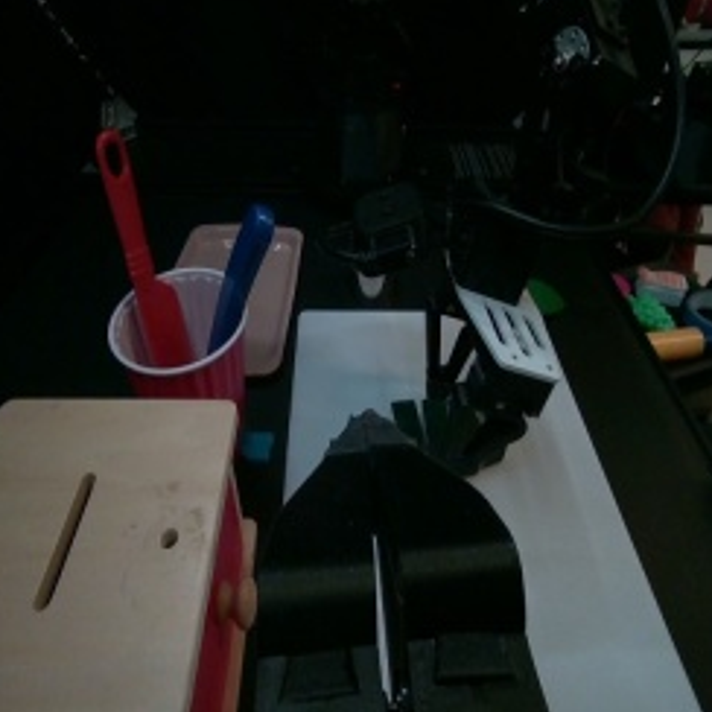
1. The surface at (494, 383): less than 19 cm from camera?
no
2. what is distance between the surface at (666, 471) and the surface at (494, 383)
That's roughly 21.6 cm.
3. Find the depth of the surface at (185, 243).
Close to 61.9 cm.
